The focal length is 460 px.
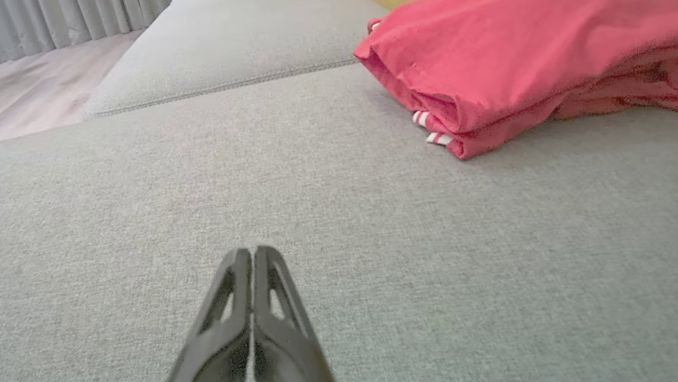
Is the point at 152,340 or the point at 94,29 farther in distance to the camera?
the point at 94,29

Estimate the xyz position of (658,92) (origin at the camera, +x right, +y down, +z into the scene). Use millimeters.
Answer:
(185, -57, 309)

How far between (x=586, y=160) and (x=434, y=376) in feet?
0.530

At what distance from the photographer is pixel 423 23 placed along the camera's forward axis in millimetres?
334

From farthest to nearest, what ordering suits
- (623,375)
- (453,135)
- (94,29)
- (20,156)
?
(94,29) > (20,156) > (453,135) > (623,375)

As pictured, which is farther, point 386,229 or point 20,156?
point 20,156

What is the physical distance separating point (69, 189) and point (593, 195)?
31.3 centimetres

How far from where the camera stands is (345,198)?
25.8 cm

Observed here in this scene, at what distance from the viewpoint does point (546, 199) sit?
0.247 meters

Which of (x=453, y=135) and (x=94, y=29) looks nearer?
(x=453, y=135)

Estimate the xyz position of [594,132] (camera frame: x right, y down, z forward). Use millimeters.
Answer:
(144, -32, 297)

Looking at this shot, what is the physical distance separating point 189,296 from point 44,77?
293.2cm

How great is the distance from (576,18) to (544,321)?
0.639 feet

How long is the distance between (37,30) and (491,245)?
407.2 cm

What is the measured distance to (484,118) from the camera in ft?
0.885

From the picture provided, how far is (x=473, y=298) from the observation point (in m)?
0.201

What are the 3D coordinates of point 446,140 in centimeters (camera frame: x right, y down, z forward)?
(6.1, -2.9, 29.0)

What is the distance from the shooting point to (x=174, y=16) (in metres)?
1.096

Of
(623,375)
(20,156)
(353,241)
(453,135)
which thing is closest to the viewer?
(623,375)

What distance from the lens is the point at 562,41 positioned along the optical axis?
0.949ft

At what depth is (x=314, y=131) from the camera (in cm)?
32.9

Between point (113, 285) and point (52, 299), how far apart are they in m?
0.033

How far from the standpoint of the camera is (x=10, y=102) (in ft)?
7.063
